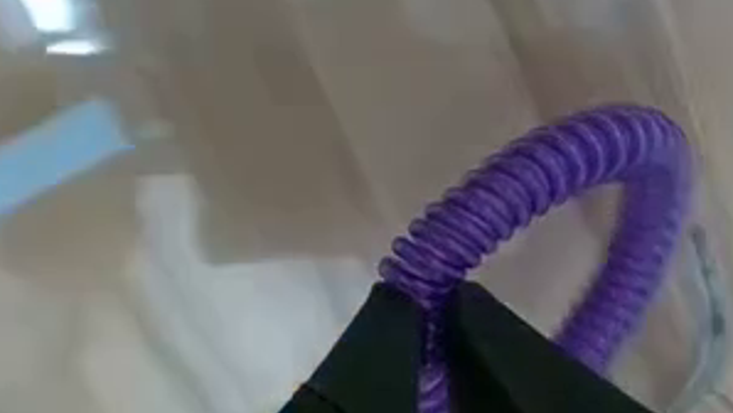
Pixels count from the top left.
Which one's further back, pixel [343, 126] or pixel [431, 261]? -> Pixel [343, 126]
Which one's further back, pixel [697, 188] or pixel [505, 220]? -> Pixel [697, 188]
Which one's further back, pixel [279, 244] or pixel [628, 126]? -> Pixel [279, 244]
